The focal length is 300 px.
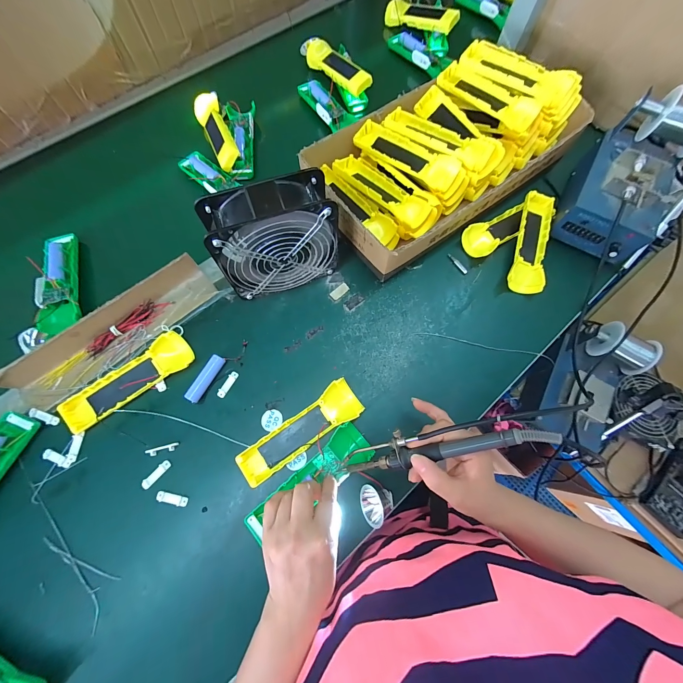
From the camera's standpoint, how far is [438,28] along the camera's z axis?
0.633m

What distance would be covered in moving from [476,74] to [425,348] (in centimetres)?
45.7

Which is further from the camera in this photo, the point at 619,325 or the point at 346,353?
the point at 619,325

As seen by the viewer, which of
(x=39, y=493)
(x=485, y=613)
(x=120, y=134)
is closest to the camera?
(x=485, y=613)

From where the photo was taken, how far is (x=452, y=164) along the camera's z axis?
43.4 cm

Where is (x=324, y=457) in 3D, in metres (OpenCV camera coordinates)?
(-0.020, 0.138, 0.352)

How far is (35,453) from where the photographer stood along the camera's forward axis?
368 mm

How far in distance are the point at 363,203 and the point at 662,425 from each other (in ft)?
2.158

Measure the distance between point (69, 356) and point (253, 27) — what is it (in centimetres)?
81.7

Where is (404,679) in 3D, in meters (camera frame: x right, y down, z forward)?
(0.039, 0.209, 0.183)

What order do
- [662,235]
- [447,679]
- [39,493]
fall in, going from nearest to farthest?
1. [447,679]
2. [39,493]
3. [662,235]

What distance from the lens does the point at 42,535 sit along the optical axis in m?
0.345

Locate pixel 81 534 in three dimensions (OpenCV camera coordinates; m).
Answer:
(-0.307, 0.228, 0.349)

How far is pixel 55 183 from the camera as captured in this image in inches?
21.39

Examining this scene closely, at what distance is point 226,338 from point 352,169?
0.332 m

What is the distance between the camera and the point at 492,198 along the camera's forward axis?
1.480ft

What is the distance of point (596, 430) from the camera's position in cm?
49.8

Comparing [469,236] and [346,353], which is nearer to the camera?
[346,353]

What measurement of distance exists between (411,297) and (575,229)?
27.2 centimetres

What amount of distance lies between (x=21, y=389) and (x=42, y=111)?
0.525 m

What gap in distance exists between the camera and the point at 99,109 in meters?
0.592

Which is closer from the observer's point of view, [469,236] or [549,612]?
[549,612]

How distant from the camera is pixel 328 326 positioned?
0.432 meters
